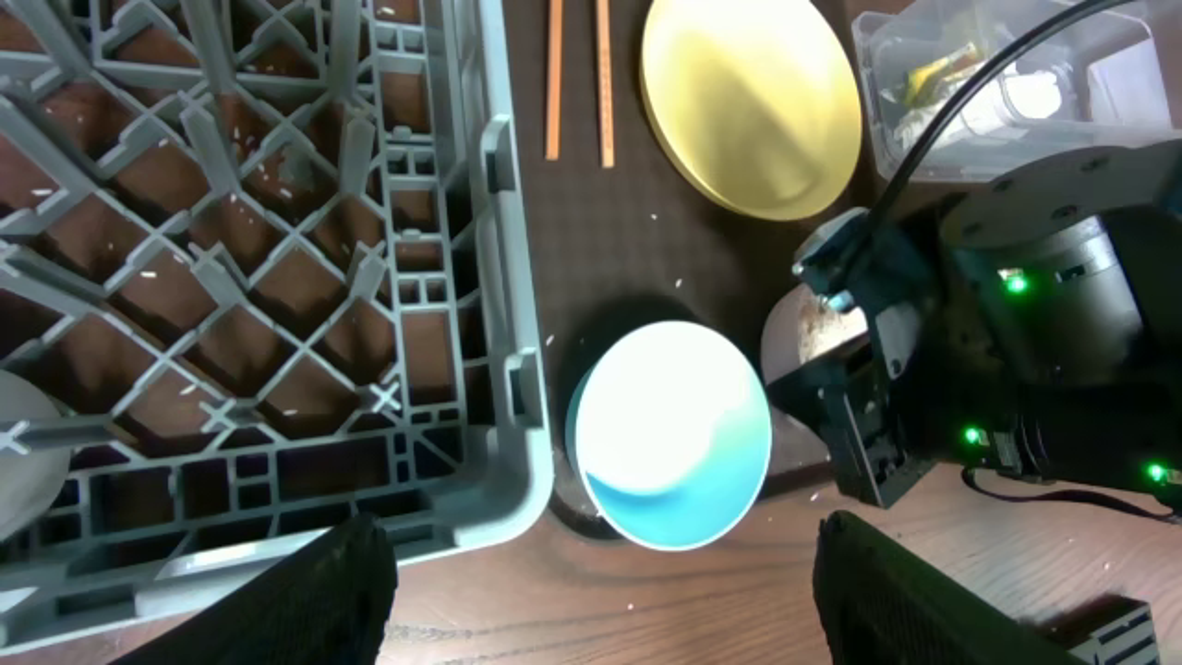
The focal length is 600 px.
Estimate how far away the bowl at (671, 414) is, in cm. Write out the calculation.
Actual size ≈ 11.2 cm
Edge pixels: (585, 483), (761, 389)
Apparent size = √((761 − 585)² + (483 − 389)²) = 200 px
Distance = focal length × actual size / apparent size = 600 × 11.2 / 200 = 33.6 cm
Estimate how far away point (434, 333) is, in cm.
30.7
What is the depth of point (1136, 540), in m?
0.56
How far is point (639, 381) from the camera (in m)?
0.35
